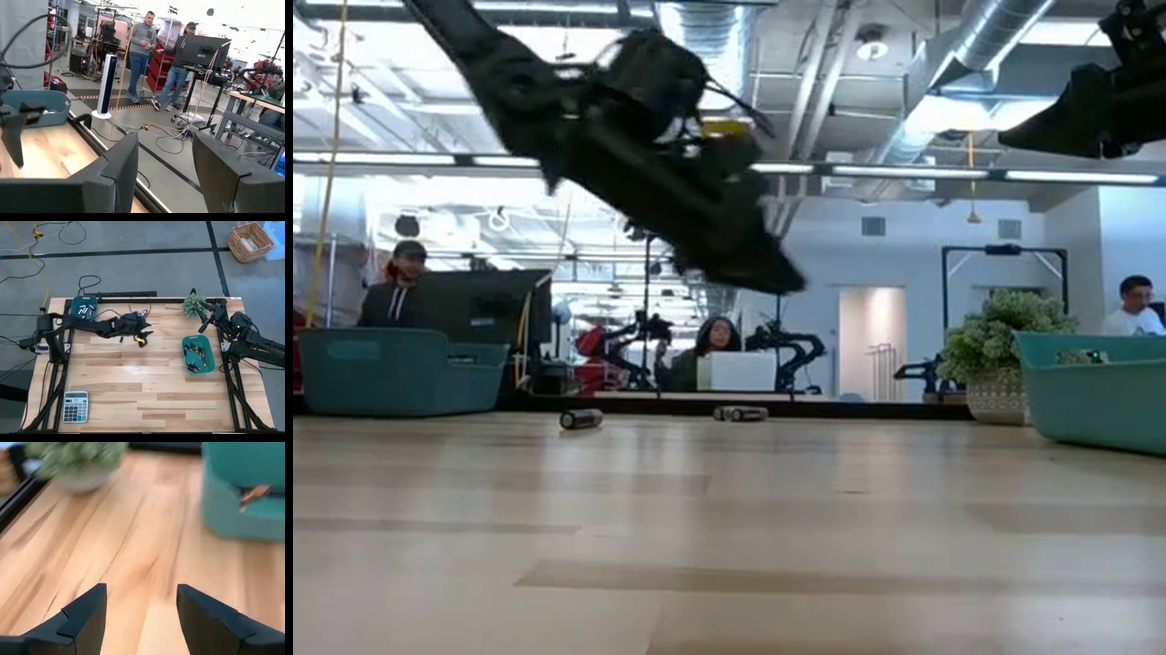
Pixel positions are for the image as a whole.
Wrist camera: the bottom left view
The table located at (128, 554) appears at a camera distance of 27.7 cm.
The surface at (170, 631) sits 21.3 cm from the camera.
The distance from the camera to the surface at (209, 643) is 7.5 cm.
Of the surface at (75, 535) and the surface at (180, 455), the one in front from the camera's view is the surface at (75, 535).
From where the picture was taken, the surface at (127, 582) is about 24.8 cm away.
